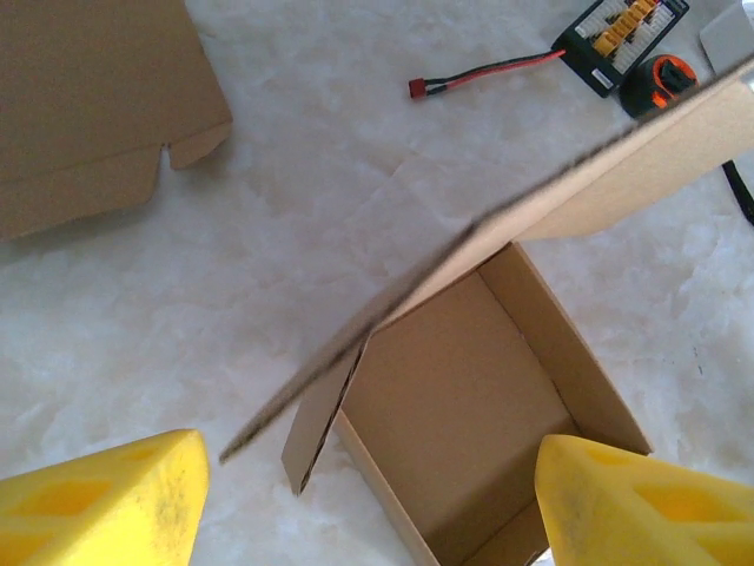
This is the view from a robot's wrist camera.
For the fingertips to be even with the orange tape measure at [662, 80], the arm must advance 346 mm.
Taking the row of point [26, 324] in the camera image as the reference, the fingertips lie below it.
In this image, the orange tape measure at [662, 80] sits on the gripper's right.
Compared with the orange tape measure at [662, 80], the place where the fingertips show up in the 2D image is lower.
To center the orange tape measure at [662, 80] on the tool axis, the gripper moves 238 mm to the right and 59 mm up.
